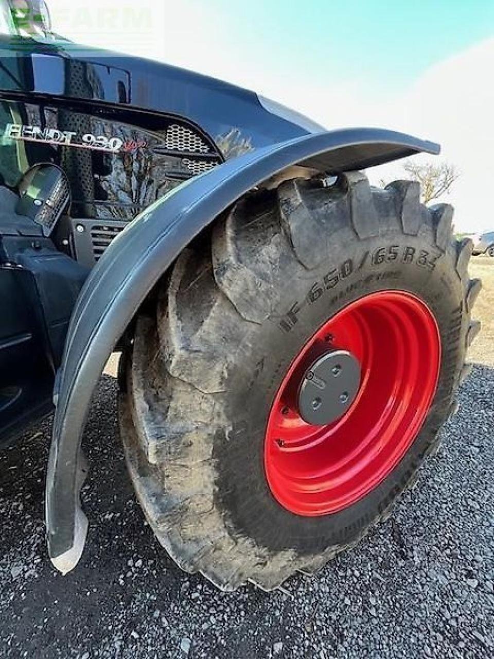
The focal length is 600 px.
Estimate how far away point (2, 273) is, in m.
2.085
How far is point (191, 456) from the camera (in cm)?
176.5
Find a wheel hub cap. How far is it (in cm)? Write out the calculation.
Position in the image: (329, 387)
Endpoints: (309, 423), (348, 352)
Size in pixels = sqrt((348 - 309)**2 + (423 - 352)**2) = 81 px
True size ~ 28.9 cm
Distance from the camera = focal length * true size / size in pixels = 600 * 28.9 / 81 = 214.1 cm
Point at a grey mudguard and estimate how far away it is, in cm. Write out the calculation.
Position in the image: (145, 270)
Endpoints: (46, 520), (352, 128)
Size in pixels = sqrt((352 - 46)**2 + (520 - 128)**2) = 497 px
True size ~ 141.6 cm
Distance from the camera = focal length * true size / size in pixels = 600 * 141.6 / 497 = 170.9 cm
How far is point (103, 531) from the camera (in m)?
2.475
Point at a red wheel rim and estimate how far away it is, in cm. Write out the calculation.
Position in the image: (373, 409)
Endpoints: (292, 510), (418, 298)
Size in pixels = sqrt((418 - 292)**2 + (510 - 298)**2) = 247 px
True size ~ 101.3 cm
Distance from the camera = focal length * true size / size in pixels = 600 * 101.3 / 247 = 246.1 cm
